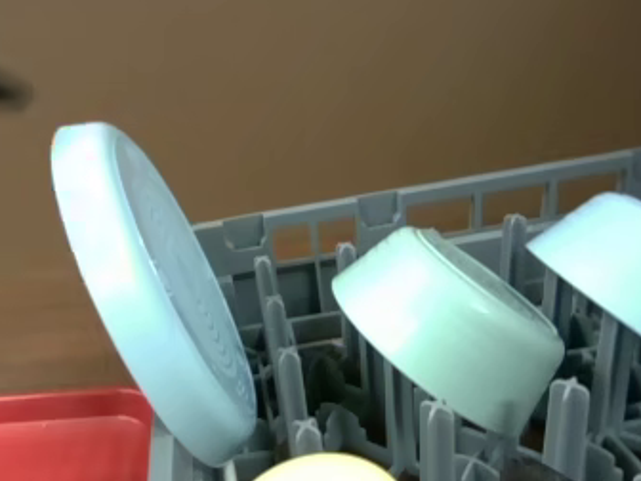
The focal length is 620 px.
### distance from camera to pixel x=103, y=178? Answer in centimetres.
about 19.4cm

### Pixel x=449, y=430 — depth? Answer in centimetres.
about 24.7cm

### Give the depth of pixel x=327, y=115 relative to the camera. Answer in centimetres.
about 58.7cm

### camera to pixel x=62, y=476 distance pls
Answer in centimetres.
about 34.6cm

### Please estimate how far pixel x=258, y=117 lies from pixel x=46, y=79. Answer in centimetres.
about 20.4cm

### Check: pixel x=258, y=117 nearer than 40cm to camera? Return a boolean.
false

